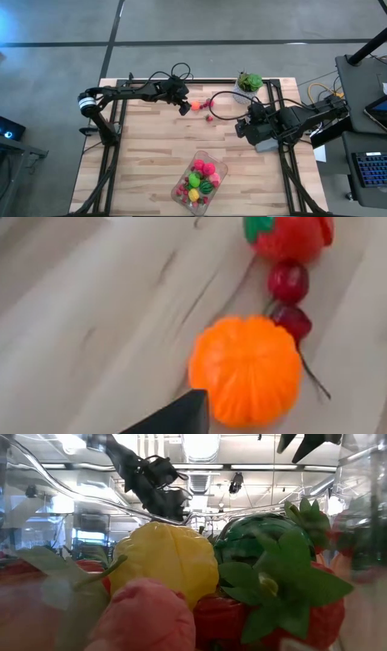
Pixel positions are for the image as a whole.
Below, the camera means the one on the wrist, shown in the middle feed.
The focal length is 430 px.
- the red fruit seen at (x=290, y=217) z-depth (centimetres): 20.8
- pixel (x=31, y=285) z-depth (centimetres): 23.6
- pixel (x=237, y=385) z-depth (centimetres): 17.8
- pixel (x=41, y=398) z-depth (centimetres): 21.4
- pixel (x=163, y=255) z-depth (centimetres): 24.2
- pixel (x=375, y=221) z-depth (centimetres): 25.0
